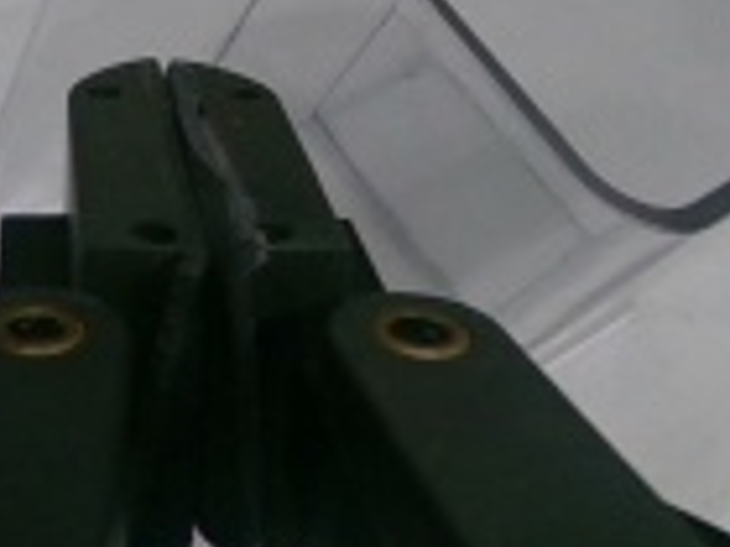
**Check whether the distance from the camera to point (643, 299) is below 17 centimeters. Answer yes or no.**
No

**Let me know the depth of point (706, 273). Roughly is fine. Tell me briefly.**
It's about 25 centimeters away.

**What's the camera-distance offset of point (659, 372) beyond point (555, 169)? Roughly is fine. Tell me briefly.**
Just about 15 centimeters.

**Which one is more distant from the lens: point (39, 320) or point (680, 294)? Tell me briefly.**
I'd go with point (680, 294).

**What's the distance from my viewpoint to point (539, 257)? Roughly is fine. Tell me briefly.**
8 centimeters from the camera.

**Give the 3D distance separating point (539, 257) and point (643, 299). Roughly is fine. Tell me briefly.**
Around 16 centimeters, point to point.

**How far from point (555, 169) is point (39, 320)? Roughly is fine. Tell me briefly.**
Somewhere around 4 centimeters.

